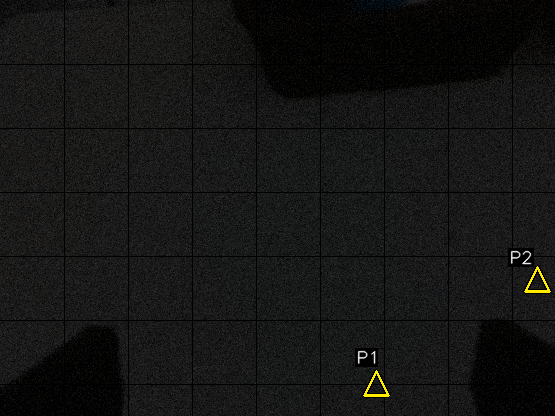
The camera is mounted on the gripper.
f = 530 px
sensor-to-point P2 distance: 42 centimetres.
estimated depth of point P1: 37 centimetres.
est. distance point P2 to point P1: 16 centimetres.
